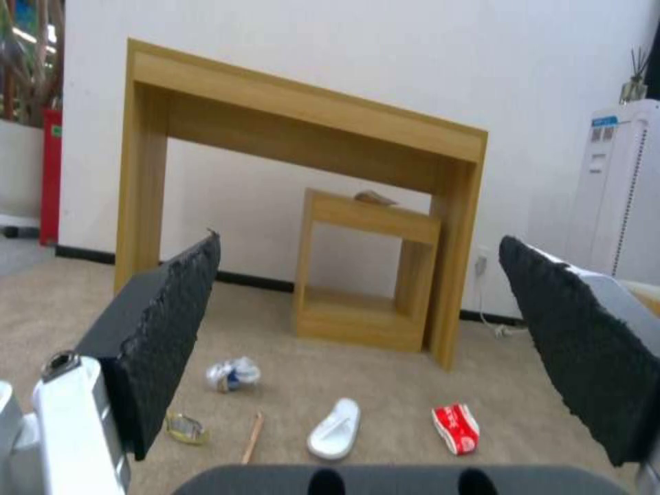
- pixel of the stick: 253,436
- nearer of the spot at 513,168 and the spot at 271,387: spot at 271,387
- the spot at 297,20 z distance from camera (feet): 5.9
